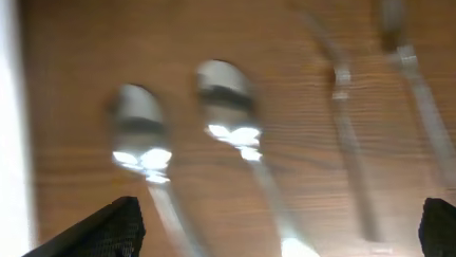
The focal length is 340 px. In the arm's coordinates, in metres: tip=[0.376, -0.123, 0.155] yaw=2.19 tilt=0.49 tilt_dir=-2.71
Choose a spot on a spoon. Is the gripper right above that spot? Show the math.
Spoon: at (140, 154)
Where the gripper would land: (256, 145)
Error right in the image ~ -0.085 m
Error up in the image ~ -0.007 m
Image right, in the arm's axes = (cos(yaw), sin(yaw)) = (cos(2.19), sin(2.19)) = (-0.580, 0.814)
Image up, in the arm's axes = (-sin(yaw), cos(yaw)) = (-0.814, -0.580)
Move = error right * image right + error up * image up = -0.085 * (-0.580, 0.814) + (-0.007) * (-0.814, -0.580) = (0.055, -0.065) m
Goal = tip + move = (0.376, -0.123) + (0.055, -0.065) = (0.431, -0.188) m
Length of the move = sqrt(0.055**2 + (-0.065)**2) = 0.085 m
Lined up (within 0.02 m)? 0.085 >= 0.02, so no
